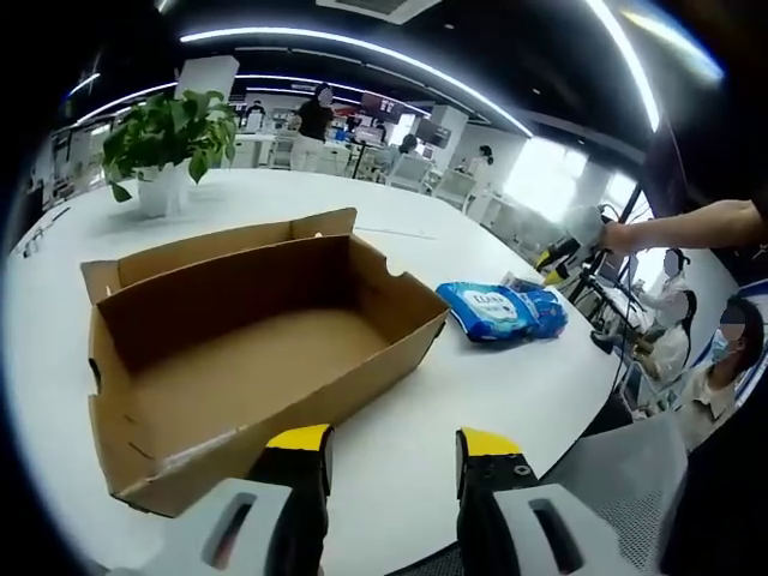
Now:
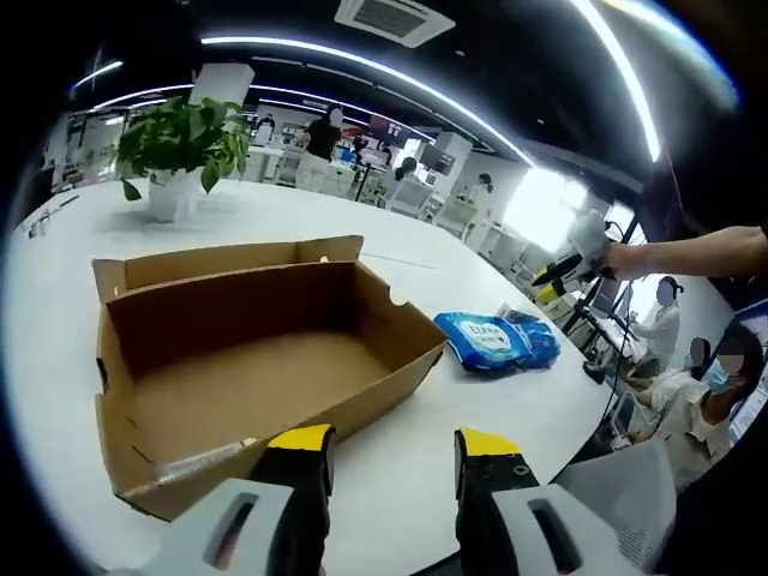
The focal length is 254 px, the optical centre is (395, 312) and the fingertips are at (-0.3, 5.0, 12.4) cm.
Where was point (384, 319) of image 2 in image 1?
[378, 290]
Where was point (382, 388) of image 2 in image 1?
[378, 362]
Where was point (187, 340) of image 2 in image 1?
[183, 329]
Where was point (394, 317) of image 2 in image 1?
[390, 287]
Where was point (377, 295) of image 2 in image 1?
[372, 267]
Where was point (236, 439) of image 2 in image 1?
[233, 426]
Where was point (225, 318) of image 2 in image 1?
[218, 303]
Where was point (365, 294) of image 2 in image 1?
[359, 266]
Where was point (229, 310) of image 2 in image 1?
[222, 294]
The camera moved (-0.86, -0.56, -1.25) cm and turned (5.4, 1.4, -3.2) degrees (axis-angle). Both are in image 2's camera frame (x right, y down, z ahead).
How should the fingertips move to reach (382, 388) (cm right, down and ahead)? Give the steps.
Match in image 1: (378, 362)
Lens distortion: small
Corrected for the turn = (378, 362) rotated by (-5.4, -1.4, 3.2) degrees = (368, 386)
Shift in x = 368 - 382 = -14 px
Pixels from centre = 368 - 395 = -27 px
Depth = (focal length * move right - pixels from centre * move ahead) / shift = (254 * (-0.86) - (-27) * (-1.25)) / (-14) = (-218.44 - 33.75) / (-14) = -252.19 / (-14) = 18.0 cm
Right of the camera = (x - centre x) * depth / focal length = (382 - 395) * 18.0 / 254 = -0.9 cm
Down from the camera = (y - centre y) * depth / focal length = (388 - 312) * 18.0 / 254 = 5.4 cm
From the fingertips = (right, down, depth) - fingertips = (-0.9, 5.4, 18.0) - (-0.3, 5.0, 12.4) = (-0.6, 0.4, 5.6) cm
Would the fingertips close on that exact spot? no
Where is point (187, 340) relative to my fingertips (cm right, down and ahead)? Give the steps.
Match in image 1: (183, 329)
Lens distortion: too large to triangulate
Estimated depth ~ 18.3 cm
Right of the camera ~ -20.1 cm
Down from the camera ~ 2.6 cm
From the fingertips = (right, down, depth) - fingertips = (-20.1, 2.6, 18.3) - (-0.3, 5.0, 12.4) = (-19.8, -2.4, 5.9) cm
Would the fingertips close on that exact spot? no
